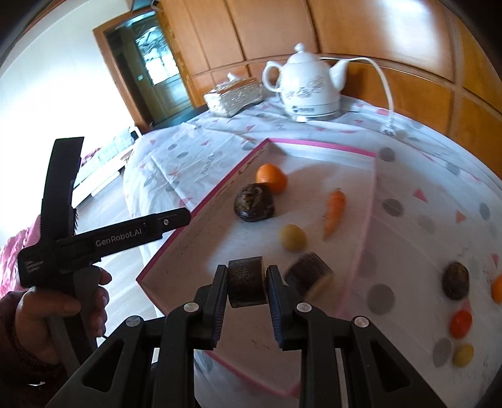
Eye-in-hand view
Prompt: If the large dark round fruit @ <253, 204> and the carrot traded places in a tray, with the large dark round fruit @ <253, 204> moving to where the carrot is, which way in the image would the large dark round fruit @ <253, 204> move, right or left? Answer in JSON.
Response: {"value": "right"}

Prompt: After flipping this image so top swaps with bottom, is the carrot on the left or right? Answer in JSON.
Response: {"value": "right"}

